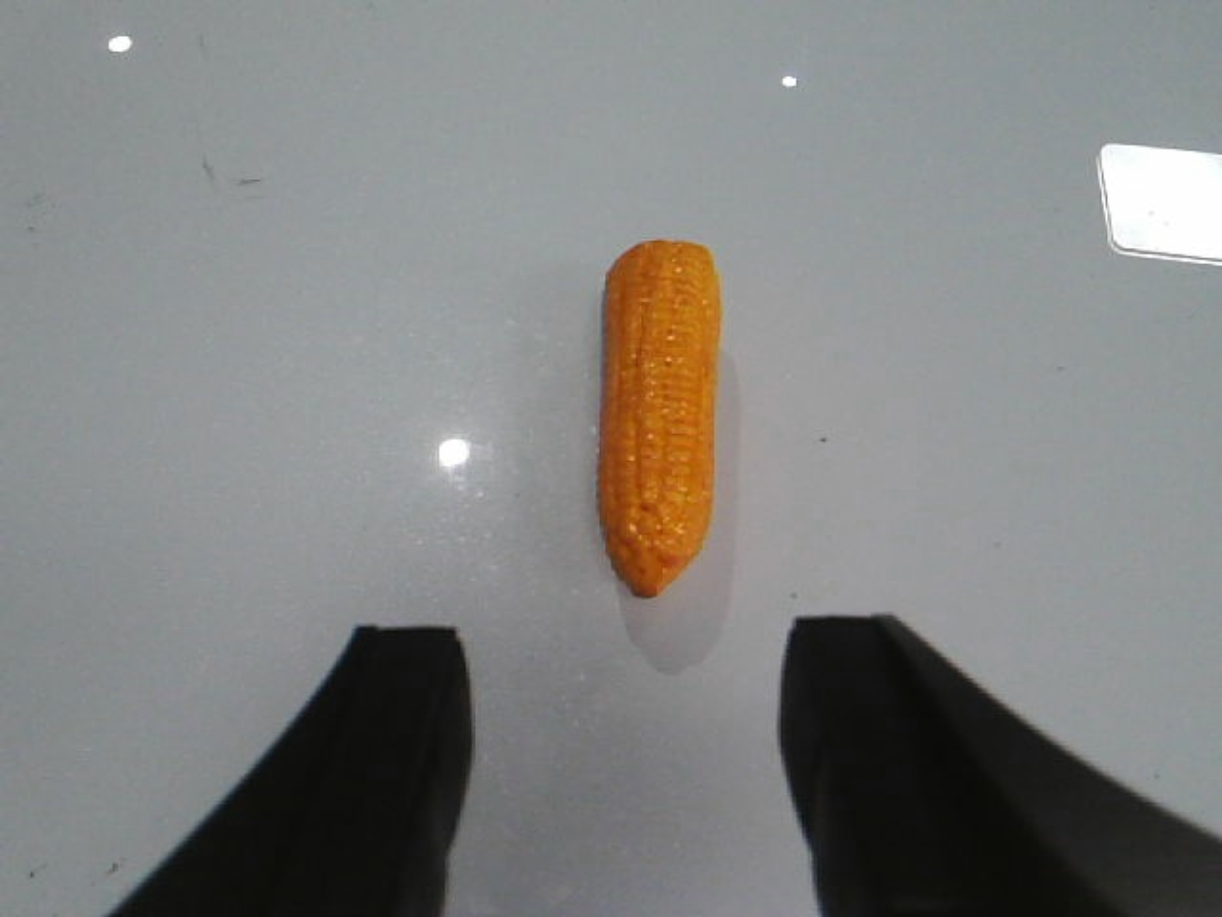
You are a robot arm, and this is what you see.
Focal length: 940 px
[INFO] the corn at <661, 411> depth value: 30.9 centimeters.
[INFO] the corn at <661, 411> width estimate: 3.9 centimeters.
